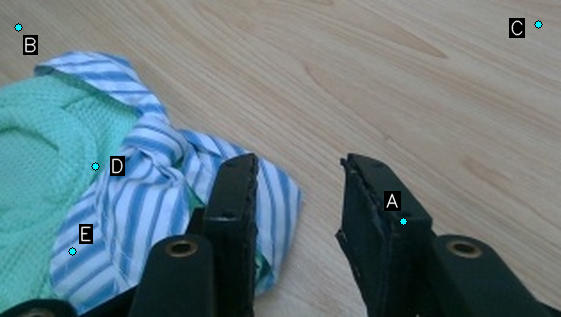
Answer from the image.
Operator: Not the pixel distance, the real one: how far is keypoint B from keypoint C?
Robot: Estimated: 11.7 inches.
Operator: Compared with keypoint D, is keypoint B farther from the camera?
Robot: yes
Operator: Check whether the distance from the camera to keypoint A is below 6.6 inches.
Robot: yes
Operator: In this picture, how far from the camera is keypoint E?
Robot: It's roughly 5.3 inches from the lens.
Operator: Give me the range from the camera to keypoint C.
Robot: The camera is 8.5 inches from keypoint C.
